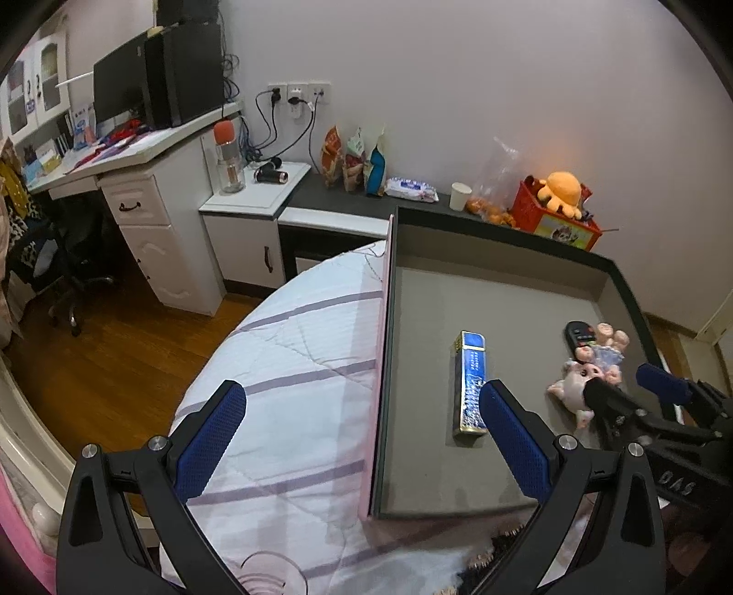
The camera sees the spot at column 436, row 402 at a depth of 185mm.
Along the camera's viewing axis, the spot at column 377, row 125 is 891mm out.
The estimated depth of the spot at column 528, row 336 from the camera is 227mm.
